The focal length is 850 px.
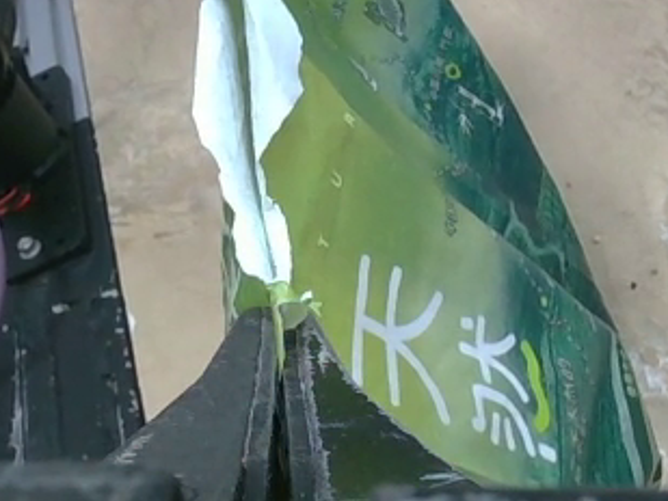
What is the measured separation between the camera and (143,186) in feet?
1.684

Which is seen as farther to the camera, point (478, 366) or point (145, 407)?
point (145, 407)

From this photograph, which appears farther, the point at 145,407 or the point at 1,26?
the point at 1,26

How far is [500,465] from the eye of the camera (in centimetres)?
18.5

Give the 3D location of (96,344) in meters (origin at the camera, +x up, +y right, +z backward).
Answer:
(-0.049, -0.125, -0.442)

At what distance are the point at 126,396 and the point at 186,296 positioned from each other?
0.062 metres

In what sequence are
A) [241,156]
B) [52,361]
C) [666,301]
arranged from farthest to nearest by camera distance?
[52,361]
[666,301]
[241,156]

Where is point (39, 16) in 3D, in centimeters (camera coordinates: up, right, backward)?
(19.6, -24.6, -69.3)

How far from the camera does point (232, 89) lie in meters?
0.149

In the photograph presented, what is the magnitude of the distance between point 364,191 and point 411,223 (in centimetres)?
1.7

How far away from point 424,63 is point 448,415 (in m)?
0.107

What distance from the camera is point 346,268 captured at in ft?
0.538

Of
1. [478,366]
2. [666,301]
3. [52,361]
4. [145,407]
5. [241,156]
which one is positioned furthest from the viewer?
[52,361]

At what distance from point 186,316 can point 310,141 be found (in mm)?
289

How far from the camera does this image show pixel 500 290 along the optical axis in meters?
0.214

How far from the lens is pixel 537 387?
208 millimetres

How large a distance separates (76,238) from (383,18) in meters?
0.314

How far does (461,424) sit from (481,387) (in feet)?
0.042

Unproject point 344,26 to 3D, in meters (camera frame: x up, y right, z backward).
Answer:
(0.055, 0.003, -0.207)

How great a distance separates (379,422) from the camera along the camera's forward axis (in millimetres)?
93

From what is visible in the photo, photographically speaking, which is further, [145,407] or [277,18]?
[145,407]

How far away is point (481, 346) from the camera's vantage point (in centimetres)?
19.4

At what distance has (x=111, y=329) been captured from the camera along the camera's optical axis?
1.463ft
